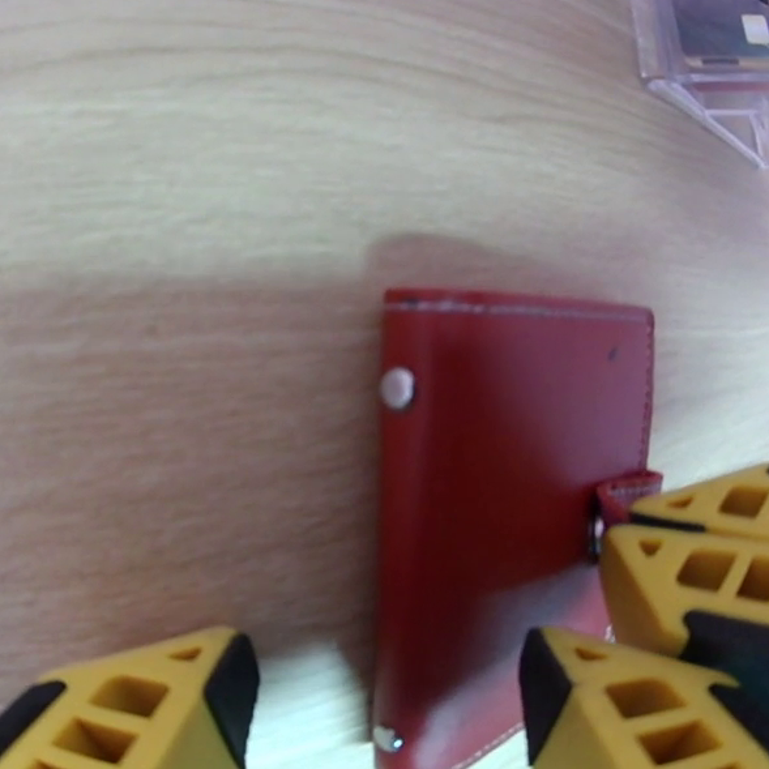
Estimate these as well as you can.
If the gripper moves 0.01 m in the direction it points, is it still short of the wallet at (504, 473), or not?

yes

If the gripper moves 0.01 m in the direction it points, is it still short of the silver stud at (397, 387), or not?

yes

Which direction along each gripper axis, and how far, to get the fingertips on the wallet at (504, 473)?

right by 2.1 cm, up by 2.5 cm, forward by 2.1 cm

